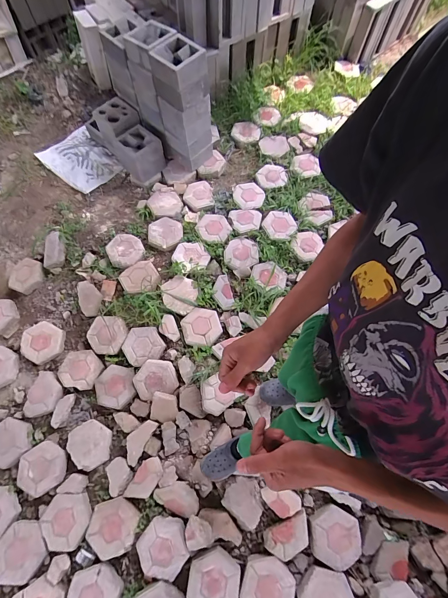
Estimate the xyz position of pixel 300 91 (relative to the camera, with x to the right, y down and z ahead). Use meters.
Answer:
(0.566, -1.540, 2.161)

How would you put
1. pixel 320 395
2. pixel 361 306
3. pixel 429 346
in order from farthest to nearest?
pixel 320 395 > pixel 361 306 > pixel 429 346

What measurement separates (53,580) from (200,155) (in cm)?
219.0

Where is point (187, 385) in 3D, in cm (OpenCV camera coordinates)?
(-17.1, 41.0, 137.4)

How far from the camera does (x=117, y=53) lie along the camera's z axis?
151.6cm

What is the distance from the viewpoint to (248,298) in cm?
154.7

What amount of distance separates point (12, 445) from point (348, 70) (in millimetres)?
3179

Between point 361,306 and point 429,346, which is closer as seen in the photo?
point 429,346

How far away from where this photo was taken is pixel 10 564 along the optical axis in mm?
1143

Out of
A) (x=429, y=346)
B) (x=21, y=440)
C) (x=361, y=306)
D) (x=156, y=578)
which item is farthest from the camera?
(x=21, y=440)

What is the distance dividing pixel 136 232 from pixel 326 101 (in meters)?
1.66

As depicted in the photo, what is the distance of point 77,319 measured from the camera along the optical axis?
157.0cm

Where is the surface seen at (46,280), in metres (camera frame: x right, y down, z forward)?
(-0.996, -0.102, 1.629)

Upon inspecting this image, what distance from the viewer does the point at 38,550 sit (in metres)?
1.18

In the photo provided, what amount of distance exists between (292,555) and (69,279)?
1.66m

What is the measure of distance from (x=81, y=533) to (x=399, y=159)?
5.318 ft

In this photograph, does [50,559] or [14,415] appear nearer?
[50,559]

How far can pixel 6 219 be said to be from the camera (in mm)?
1764

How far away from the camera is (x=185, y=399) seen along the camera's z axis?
135.6 cm

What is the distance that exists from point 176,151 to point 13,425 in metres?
1.71

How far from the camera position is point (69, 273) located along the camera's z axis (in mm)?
1618

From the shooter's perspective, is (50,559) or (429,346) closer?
(429,346)

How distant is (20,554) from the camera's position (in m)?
1.16
